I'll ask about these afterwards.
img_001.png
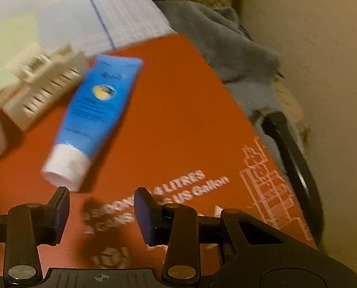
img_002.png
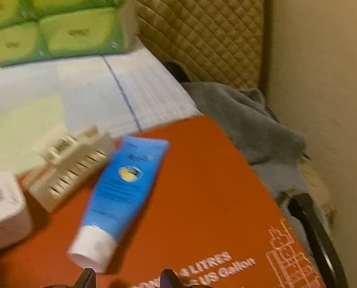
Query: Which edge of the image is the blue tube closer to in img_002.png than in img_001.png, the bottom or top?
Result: bottom
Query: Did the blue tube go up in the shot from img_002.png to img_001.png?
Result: yes
